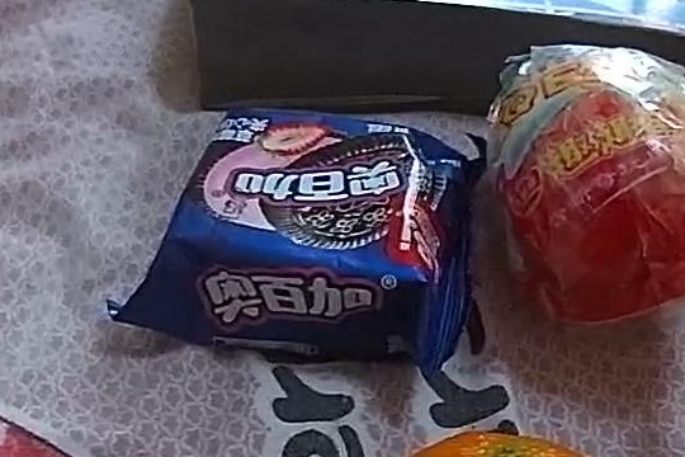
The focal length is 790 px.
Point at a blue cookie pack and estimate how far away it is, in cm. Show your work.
Pixel: (317, 238)
Edge pixels: (173, 215), (468, 256)
Size in the image = √((468 − 173)² + (256 − 215)²) = 298 px
Physical size ≈ 6.0 cm
Depth = focal length × physical size ÷ size in the image = 790 × 6.0 ÷ 298 = 15.9 cm
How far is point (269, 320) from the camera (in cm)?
15.1
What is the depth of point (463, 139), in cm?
20.1
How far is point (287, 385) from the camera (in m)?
0.15
